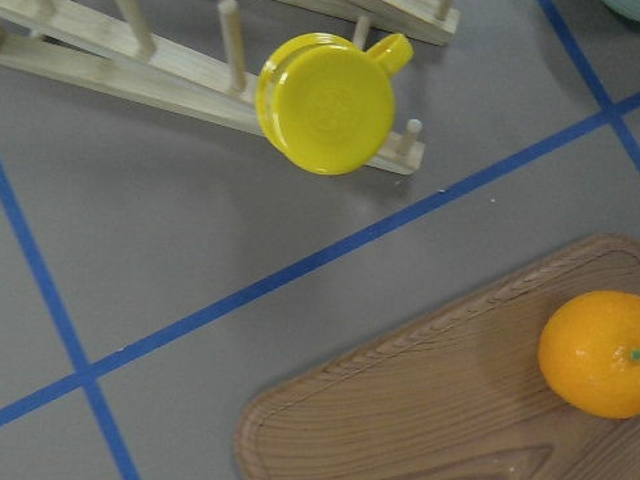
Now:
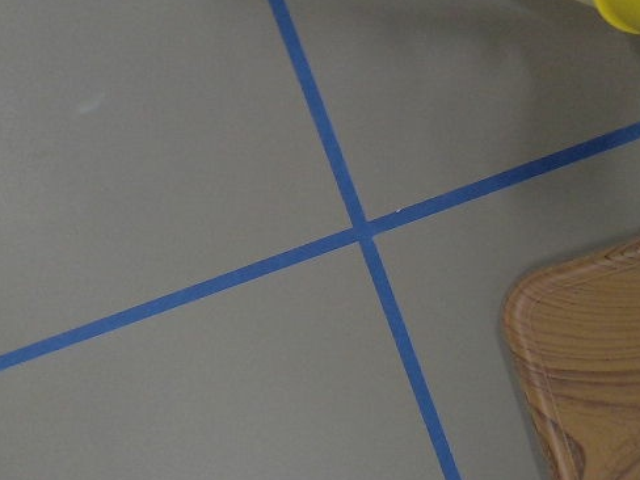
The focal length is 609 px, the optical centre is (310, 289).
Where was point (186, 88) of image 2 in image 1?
out of view
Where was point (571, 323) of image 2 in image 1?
[297, 442]
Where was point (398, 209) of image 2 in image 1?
[120, 346]
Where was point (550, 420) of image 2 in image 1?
out of view
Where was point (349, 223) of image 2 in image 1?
[71, 369]
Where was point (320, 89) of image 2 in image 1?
[35, 238]
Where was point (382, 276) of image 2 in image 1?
[109, 416]
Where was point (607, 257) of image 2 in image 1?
[324, 371]
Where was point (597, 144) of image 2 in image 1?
[305, 265]
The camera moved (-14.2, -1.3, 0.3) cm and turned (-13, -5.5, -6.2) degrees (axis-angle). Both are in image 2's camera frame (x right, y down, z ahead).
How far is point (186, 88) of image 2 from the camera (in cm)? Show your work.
In image 1: out of view, so can't triangulate
Estimated depth: about 40.4 cm
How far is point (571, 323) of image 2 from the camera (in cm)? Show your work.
In image 1: (297, 442)
Lens distortion: small
Corrected for the turn = (297, 442) rotated by (13, 5.5, 6.2) degrees = (347, 302)
Disparity in x = 347 - 571 = -224 px
Pixels from centre = 347 - 310 = 37 px
Depth = (focal length * move right - pixels from centre * move ahead) / disparity = (609 * (-14.2) - 37 * 0.3) / (-224) = (-8647.8 - 11.1) / (-224) = -8658.9 / (-224) = 38.7 cm
